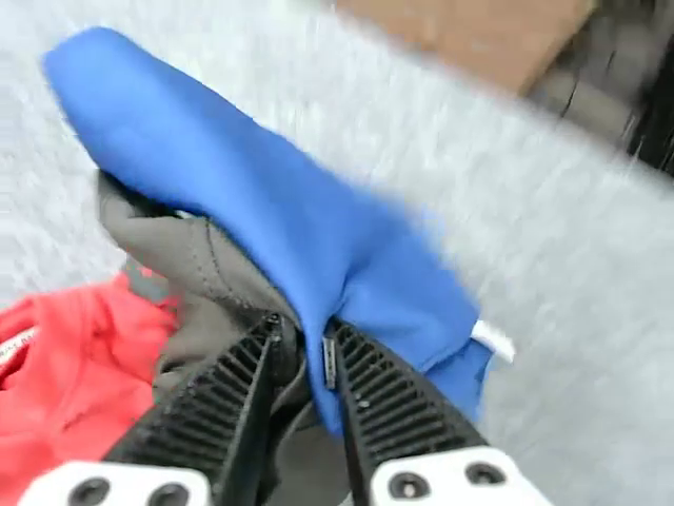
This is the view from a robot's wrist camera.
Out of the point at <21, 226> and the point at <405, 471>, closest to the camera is the point at <405, 471>.
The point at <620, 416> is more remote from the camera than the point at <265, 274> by 6.7 inches.
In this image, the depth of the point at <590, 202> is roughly 13.5 inches.
